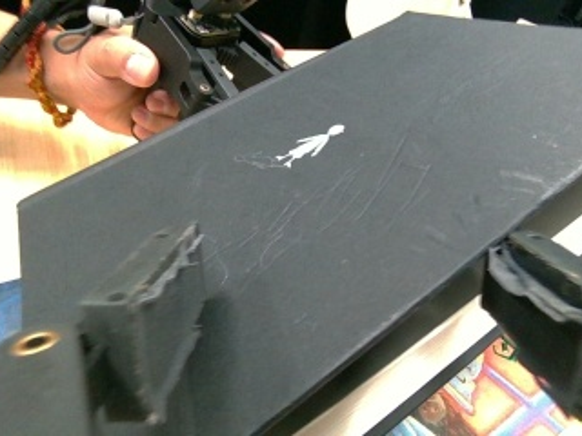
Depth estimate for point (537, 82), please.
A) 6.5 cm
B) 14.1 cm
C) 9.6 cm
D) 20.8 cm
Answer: B
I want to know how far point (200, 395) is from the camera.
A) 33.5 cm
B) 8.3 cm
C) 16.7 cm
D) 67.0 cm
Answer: B
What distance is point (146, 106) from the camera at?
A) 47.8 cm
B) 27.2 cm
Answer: B
